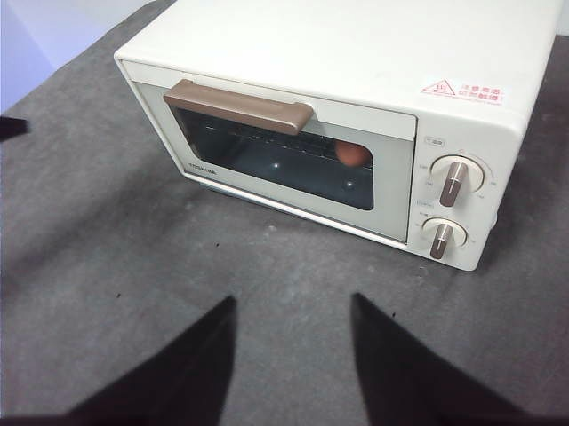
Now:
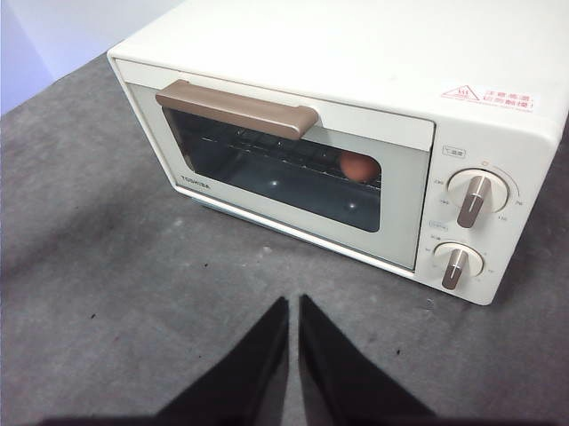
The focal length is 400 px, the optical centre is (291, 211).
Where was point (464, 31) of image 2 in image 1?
[445, 23]
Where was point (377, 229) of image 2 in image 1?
[371, 207]
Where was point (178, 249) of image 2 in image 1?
[190, 231]
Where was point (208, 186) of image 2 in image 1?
[214, 172]
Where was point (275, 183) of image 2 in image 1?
[276, 165]
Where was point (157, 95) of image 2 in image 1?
[165, 96]
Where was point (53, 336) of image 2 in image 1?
[85, 315]
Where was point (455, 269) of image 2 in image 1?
[441, 241]
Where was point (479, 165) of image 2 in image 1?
[457, 152]
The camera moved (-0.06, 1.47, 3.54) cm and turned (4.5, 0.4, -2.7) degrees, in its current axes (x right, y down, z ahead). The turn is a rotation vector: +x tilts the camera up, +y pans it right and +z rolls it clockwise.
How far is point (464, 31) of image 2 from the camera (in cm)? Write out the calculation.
In image 1: (445, 23)
Lens distortion: small
Corrected for the turn = (445, 23) rotated by (-4.5, -0.4, 2.7) degrees = (445, 68)
Parallax in y = 68 − 31 = 37 px
Pixels from centre = 68 − 211 = -143 px
Depth = (focal length × move down − pixels from centre × move ahead) / parallax = (400 × 1.47 − (-143) × 3.54) / 37 = (588 − (-506.22)) / 37 = 1094.22 / 37 = 29.6 cm
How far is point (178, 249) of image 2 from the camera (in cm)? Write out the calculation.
In image 1: (190, 231)
Lens distortion: small
Corrected for the turn = (190, 231) rotated by (-4.5, -0.4, 2.7) degrees = (185, 258)
Parallax in y = 258 − 249 = 9 px, too small to triangulate
Depth by eye ≈ 46.1 cm
